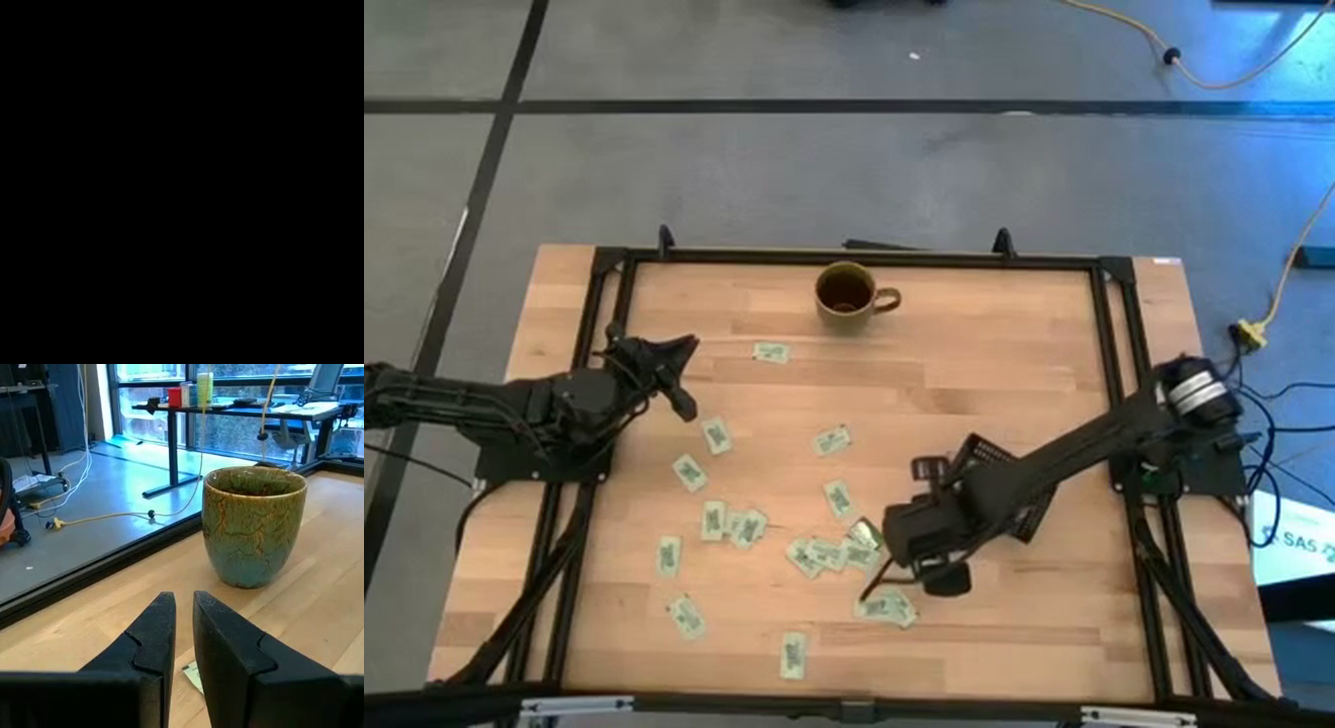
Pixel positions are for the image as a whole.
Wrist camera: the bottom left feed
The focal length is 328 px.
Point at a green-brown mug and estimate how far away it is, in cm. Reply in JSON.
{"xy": [254, 527], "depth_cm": 30.3}
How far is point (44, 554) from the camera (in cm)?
233.7
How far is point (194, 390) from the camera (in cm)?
244.7
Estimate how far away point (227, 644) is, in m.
0.071
